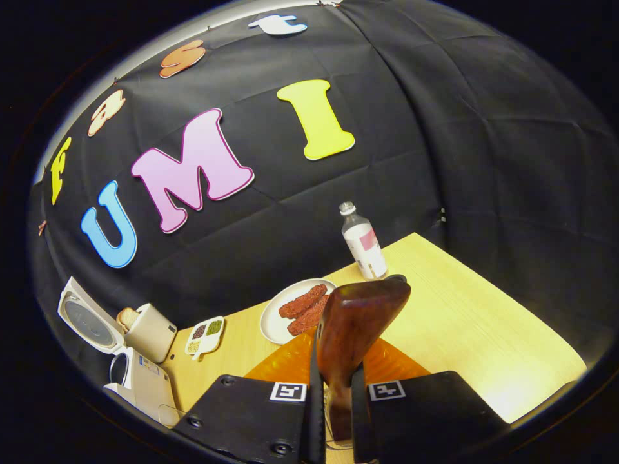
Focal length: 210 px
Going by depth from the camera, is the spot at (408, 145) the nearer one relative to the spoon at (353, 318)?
No.
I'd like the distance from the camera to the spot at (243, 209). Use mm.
Roughly 583 mm.
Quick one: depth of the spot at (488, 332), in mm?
Roughly 180 mm.
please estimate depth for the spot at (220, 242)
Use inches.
Roughly 23 in.
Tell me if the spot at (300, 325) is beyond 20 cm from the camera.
Yes.
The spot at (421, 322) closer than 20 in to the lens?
Yes.
